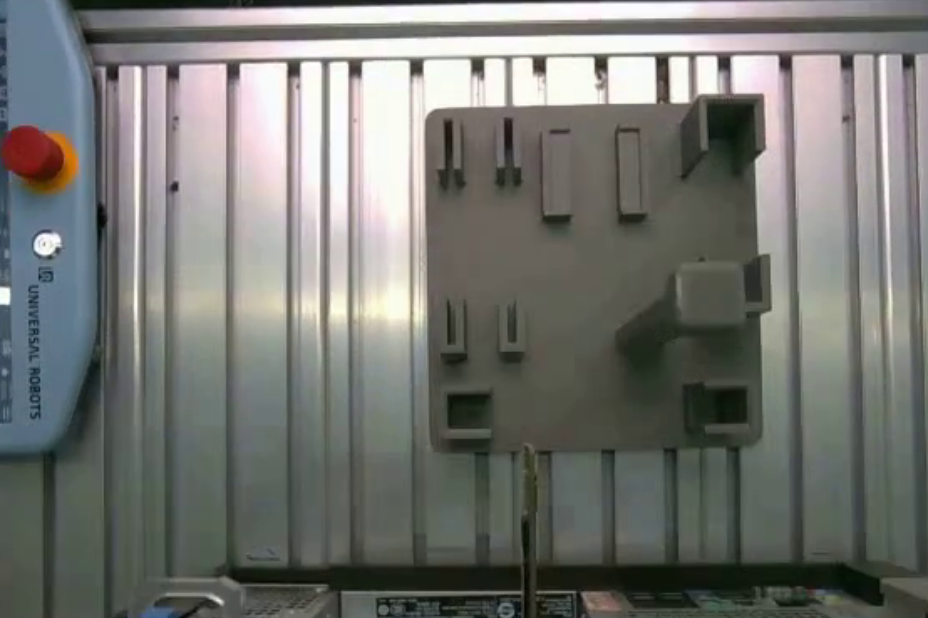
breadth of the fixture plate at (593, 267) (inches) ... 8
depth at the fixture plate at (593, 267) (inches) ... 16
